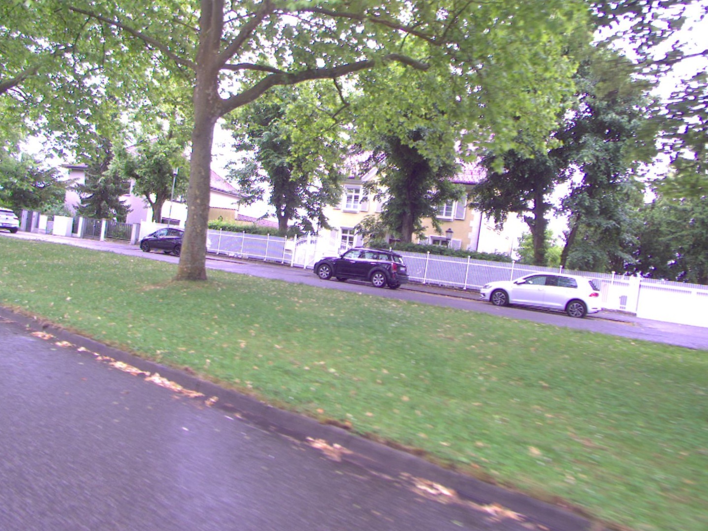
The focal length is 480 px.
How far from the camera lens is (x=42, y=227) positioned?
131 ft

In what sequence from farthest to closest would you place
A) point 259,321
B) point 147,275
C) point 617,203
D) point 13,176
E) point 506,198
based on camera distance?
point 13,176 → point 506,198 → point 617,203 → point 147,275 → point 259,321

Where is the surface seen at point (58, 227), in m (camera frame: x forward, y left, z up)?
(38.48, 23.37, 2.90)

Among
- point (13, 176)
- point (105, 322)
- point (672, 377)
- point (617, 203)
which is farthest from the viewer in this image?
point (13, 176)

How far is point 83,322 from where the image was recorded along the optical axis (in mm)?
7253

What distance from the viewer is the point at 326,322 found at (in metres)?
8.65

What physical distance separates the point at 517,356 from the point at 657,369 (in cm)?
204

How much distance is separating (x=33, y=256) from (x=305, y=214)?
19.0 meters

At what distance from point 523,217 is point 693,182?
52.4 feet

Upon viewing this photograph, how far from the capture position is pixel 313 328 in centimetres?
828

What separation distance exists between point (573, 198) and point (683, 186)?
15.2 metres

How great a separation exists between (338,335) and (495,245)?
3185cm

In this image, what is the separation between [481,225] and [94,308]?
92.4 ft

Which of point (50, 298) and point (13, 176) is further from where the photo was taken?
point (13, 176)

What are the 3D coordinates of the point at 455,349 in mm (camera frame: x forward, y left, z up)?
(7709, -1625, -1283)

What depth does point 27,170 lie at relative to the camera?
43.9m

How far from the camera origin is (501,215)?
88.3ft

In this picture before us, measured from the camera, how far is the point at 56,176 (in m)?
46.0

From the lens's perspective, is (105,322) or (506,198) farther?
(506,198)

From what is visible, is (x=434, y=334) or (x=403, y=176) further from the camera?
(x=403, y=176)

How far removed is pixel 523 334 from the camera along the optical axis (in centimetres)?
922

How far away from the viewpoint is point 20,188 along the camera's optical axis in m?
41.3

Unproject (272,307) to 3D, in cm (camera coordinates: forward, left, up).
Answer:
(994, 166, -83)
